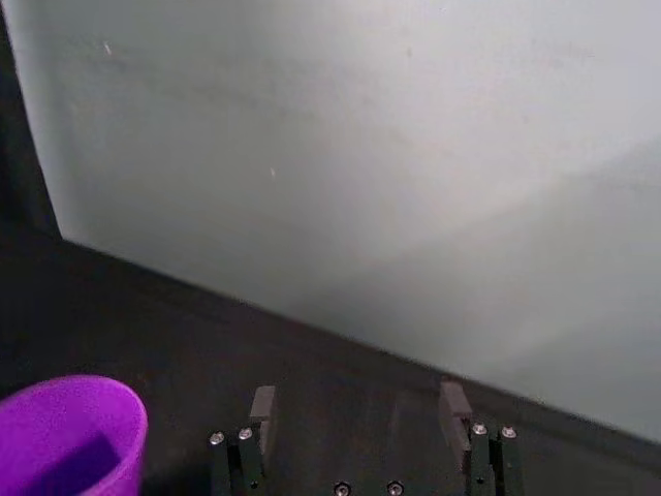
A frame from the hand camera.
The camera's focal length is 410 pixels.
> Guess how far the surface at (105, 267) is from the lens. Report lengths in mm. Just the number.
413
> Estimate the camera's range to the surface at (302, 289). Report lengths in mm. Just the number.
740
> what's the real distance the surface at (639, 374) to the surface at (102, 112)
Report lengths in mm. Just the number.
988
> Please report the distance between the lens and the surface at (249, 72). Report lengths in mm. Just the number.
613
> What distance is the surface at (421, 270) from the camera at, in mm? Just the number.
652
